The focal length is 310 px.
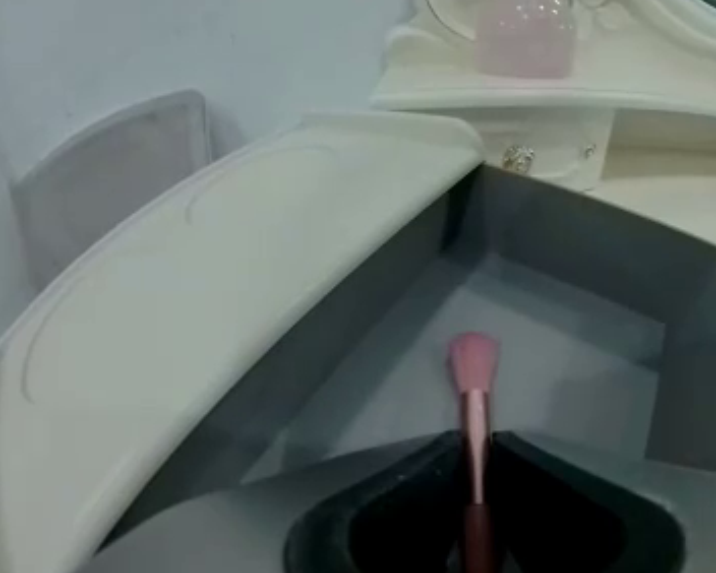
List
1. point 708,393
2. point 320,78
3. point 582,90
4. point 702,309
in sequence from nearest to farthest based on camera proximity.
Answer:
1. point 708,393
2. point 702,309
3. point 582,90
4. point 320,78

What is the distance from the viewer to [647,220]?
0.279 ft

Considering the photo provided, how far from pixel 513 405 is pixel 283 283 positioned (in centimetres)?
9.6

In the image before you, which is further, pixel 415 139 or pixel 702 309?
pixel 415 139

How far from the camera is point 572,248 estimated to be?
0.394 ft

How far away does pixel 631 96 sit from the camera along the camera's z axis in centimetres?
13.2

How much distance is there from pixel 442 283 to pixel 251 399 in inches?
4.09

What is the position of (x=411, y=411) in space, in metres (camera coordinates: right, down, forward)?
(0.020, 0.051, 0.119)

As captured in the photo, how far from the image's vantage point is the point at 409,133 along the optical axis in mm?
152

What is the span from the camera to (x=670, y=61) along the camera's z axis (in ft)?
0.554

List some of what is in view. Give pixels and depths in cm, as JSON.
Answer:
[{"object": "open grey box", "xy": [694, 362], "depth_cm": 6.5}]

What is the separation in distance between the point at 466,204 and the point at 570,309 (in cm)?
7.8

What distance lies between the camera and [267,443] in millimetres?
125

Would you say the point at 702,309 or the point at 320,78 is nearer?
the point at 702,309

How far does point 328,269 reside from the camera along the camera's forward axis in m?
0.098

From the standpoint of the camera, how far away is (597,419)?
0.090 meters

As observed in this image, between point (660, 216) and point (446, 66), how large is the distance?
0.739 feet

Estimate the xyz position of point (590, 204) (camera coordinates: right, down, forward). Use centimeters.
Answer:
(9.6, -3.7, 10.2)
